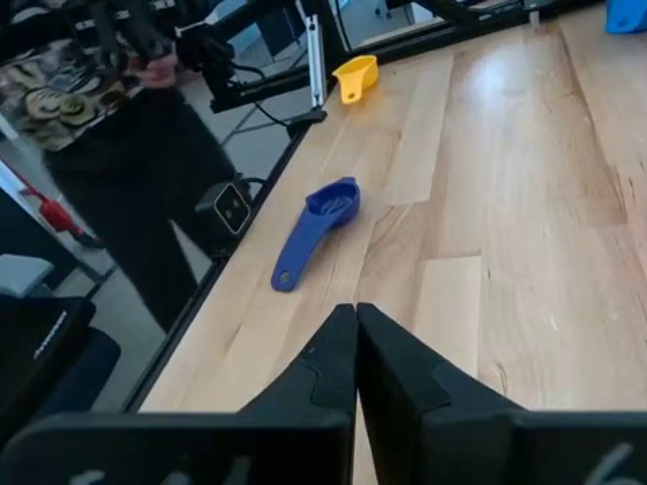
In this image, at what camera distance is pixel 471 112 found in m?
0.492

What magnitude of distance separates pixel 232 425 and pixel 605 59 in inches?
22.72

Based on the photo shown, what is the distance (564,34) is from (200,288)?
544 mm

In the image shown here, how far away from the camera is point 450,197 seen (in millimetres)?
386

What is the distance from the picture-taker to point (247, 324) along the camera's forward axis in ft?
1.176

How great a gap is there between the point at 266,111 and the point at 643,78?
1.831 feet

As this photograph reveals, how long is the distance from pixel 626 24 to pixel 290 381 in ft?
1.949

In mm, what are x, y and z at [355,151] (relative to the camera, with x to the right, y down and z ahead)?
(38, -109, 525)

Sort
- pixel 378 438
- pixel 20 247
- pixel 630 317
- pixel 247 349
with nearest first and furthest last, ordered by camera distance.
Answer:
pixel 378 438
pixel 630 317
pixel 247 349
pixel 20 247

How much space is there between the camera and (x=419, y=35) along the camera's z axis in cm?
72.3

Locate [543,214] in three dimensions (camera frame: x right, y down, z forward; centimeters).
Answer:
(16.5, -2.1, 32.9)

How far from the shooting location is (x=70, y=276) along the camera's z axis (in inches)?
97.75

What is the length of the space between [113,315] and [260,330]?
78.09 inches

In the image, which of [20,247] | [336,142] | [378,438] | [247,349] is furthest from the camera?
[20,247]

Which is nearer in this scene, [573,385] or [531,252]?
[573,385]

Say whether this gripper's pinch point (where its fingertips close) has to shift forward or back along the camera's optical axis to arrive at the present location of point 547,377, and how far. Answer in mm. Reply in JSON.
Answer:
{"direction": "forward", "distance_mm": 126}

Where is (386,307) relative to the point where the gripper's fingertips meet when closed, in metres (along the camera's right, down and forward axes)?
(0.036, 0.028, 0.208)

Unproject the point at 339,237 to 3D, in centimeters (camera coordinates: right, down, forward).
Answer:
(1.4, -0.4, 40.2)

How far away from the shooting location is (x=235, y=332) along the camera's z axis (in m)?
0.356

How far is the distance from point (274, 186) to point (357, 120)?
0.156 metres

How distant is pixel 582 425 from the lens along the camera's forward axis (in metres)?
0.036

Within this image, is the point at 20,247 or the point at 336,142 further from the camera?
the point at 20,247

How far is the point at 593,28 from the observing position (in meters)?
0.542

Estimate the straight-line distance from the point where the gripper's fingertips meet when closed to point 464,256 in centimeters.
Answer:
23.7

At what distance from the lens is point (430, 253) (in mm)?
341

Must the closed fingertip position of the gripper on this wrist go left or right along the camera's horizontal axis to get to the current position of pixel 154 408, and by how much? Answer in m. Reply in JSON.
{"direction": "left", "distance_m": 0.136}

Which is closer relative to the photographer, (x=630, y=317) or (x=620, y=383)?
(x=620, y=383)
